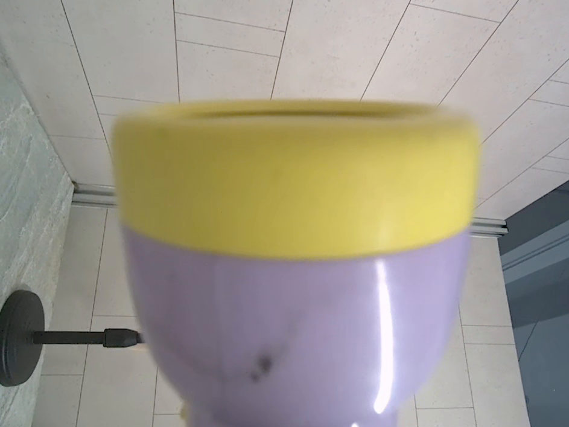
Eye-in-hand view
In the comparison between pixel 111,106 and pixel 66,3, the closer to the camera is pixel 66,3.
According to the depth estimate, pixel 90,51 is 518 millimetres from the camera.
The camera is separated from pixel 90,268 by 728 millimetres.
